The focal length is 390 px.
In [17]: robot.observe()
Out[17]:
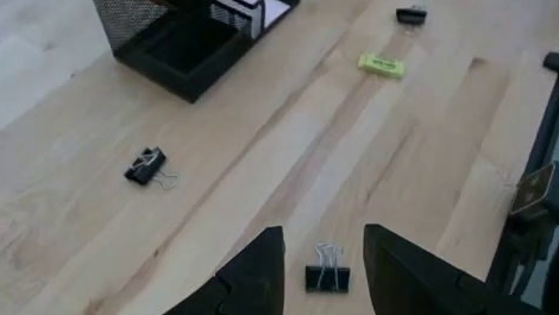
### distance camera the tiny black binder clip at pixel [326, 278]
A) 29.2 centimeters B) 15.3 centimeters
A

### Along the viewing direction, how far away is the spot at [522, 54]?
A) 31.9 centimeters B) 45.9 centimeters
B

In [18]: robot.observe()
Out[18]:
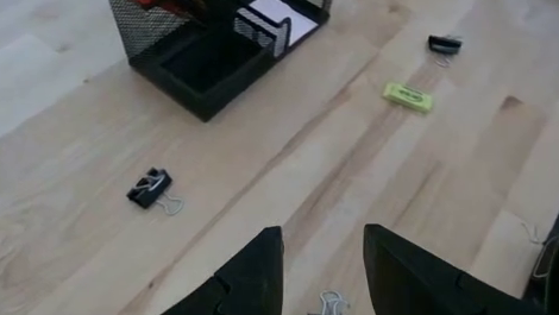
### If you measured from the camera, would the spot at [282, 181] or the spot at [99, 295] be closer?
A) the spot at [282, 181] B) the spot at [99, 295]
B

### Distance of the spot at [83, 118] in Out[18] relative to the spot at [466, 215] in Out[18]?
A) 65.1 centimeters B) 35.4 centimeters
B

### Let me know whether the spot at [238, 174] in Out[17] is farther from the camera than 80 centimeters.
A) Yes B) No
B

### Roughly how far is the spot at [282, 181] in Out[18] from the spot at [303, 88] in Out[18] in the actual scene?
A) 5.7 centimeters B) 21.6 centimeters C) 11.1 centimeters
C

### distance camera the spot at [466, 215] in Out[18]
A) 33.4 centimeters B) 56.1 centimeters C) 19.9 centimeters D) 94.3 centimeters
A

